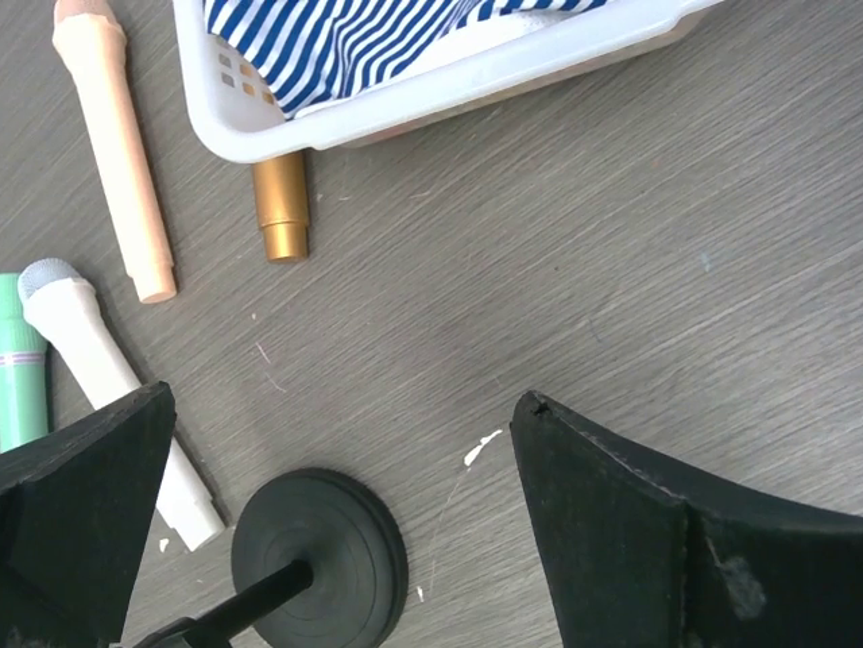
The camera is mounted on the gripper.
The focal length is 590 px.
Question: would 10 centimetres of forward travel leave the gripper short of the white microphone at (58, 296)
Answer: Yes.

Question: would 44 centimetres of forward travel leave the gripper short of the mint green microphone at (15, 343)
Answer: No.

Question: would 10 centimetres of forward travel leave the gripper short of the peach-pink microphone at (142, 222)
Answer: Yes.

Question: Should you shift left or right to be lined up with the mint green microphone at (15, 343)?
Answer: Left.

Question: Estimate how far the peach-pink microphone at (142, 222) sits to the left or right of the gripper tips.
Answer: Left by 5.3 inches.

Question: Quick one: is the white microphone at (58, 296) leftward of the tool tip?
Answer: Yes.

